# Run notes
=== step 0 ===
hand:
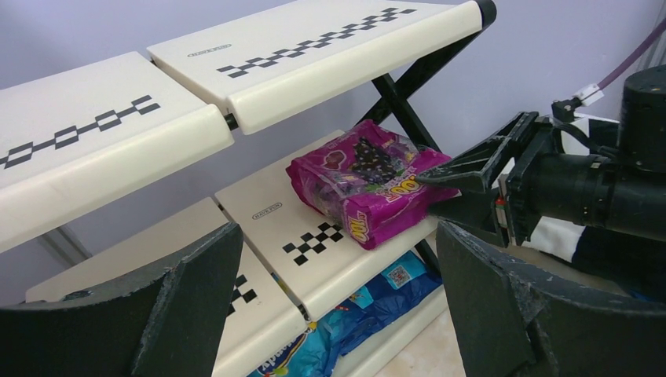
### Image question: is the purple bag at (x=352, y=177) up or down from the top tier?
Down.

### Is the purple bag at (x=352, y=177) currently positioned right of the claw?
Yes.

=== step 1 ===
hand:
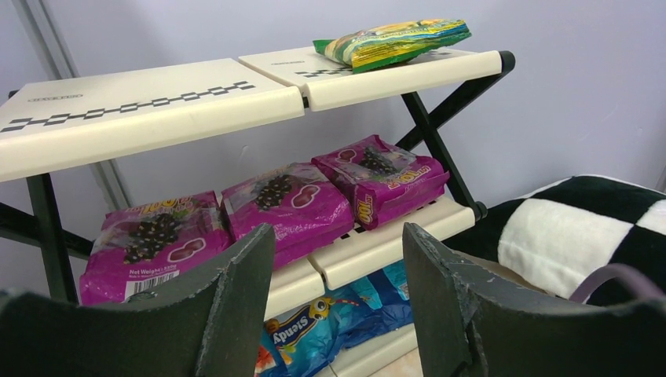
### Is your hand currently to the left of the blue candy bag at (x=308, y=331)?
No.

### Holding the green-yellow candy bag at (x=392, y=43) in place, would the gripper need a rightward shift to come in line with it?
Yes.

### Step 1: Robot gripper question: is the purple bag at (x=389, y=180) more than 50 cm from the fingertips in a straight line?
No.

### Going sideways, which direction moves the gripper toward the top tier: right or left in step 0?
Left.

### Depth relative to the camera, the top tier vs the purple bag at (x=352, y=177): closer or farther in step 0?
Closer.

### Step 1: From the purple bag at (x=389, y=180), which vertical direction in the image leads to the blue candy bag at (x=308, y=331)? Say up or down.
Down.

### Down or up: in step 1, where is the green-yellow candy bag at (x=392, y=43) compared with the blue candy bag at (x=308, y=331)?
Up.

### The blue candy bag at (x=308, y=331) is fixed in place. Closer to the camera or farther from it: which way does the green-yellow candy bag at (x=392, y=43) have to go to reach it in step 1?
Farther.

